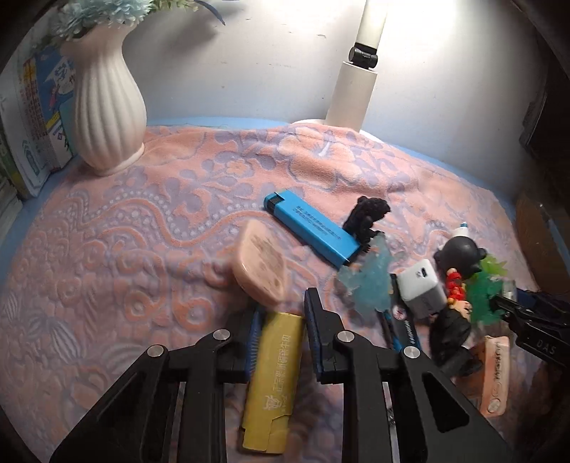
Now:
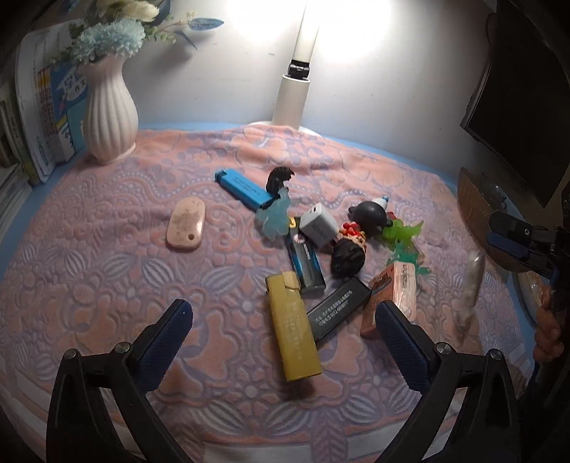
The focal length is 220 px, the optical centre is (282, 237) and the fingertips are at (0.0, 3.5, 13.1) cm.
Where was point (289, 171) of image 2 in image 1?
[384, 205]
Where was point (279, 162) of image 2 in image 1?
[352, 181]
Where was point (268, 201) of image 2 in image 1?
[354, 253]
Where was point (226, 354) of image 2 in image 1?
out of view
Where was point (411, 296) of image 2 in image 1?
[503, 384]
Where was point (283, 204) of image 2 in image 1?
[385, 264]
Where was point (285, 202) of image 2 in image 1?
[387, 260]
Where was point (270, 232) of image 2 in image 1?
[365, 308]
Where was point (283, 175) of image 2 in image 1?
[378, 213]
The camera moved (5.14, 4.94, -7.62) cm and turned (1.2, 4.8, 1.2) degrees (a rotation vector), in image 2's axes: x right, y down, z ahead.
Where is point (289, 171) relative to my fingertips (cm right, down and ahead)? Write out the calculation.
In image 1: (384, 205)
Lens distortion: too large to triangulate
Estimated depth: about 21.9 cm
Right of the camera: about 0.7 cm
Down from the camera: about -6.9 cm
From the fingertips = (right, down, depth) - fingertips = (0.7, -6.9, 21.9) - (0.0, 3.5, 13.1) = (0.7, -10.4, 8.8) cm
Would closing now pinch that exact spot? no
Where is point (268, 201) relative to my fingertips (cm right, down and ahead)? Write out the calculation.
In image 1: (354, 253)
Lens distortion: small
Corrected for the turn = (354, 253) rotated by (-1.2, -4.8, -1.2) degrees = (335, 256)
Parallax in x = 335 - 268 = 67 px
Pixels from centre = 335 - 282 = 53 px
Depth = (focal length * move right - pixels from centre * move ahead) / parallax = (220 * 5.14 - 53 * (-7.62)) / 67 = (1130.8 - (-403.86)) / 67 = 1534.66 / 67 = 22.9 cm
Right of the camera = (x - centre x) * depth / focal length = (268 - 282) * 22.9 / 220 = -1.5 cm
Down from the camera = (y - centre y) * depth / focal length = (201 - 237) * 22.9 / 220 = -3.7 cm
From the fingertips = (right, down, depth) - fingertips = (-1.5, -3.7, 22.9) - (0.0, 3.5, 13.1) = (-1.5, -7.2, 9.8) cm
Would closing now pinch that exact spot? no
